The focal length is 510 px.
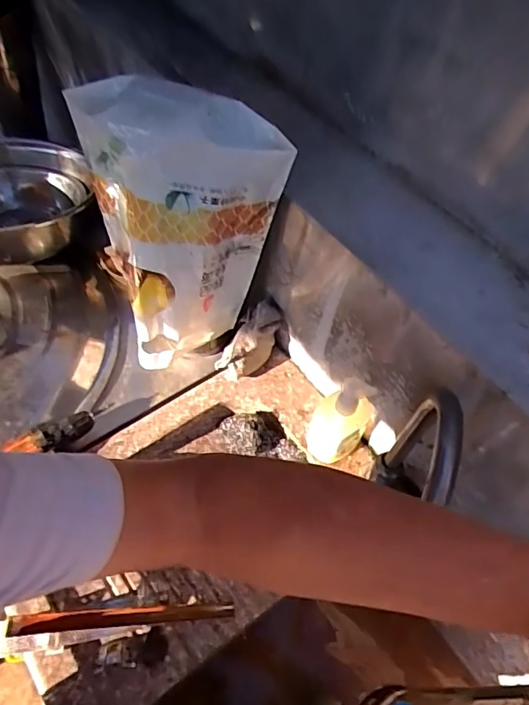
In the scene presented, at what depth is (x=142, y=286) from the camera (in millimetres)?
647

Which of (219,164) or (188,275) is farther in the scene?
(188,275)

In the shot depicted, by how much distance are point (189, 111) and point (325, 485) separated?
1.353 feet

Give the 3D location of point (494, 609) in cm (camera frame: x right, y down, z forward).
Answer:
(10.2, 11.4, 22.5)

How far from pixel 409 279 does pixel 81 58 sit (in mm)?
765

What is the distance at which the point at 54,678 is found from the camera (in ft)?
1.934

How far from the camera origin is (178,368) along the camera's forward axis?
0.817 m

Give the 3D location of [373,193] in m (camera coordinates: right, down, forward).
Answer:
(0.133, -0.194, 0.618)

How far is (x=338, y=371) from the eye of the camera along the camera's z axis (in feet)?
2.397

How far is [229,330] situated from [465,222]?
0.390 metres

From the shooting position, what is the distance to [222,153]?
0.503m

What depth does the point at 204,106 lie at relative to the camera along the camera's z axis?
0.527 meters

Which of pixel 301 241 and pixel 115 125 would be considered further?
pixel 301 241

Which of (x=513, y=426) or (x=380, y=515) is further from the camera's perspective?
(x=513, y=426)

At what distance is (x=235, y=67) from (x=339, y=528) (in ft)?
2.277

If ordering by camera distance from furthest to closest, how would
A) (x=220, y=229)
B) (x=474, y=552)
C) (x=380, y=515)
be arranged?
(x=220, y=229)
(x=380, y=515)
(x=474, y=552)

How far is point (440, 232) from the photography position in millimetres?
578

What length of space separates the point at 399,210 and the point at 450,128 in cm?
10.0

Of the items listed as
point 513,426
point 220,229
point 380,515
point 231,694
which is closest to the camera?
point 380,515

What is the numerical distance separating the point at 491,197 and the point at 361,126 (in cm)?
16.8

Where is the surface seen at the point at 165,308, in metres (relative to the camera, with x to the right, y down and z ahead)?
(-0.133, -0.060, 0.681)

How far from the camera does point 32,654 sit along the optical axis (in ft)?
1.954

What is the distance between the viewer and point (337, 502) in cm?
28.2
